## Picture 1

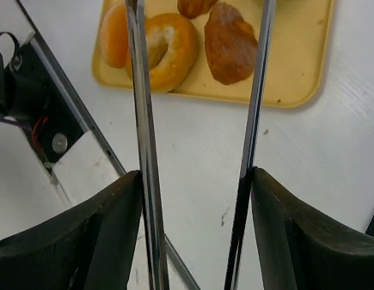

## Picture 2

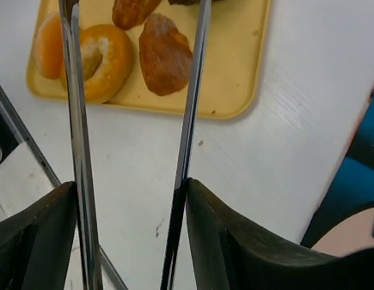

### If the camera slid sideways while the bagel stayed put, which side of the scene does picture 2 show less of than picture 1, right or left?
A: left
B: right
A

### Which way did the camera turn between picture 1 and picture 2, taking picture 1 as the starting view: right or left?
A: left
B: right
B

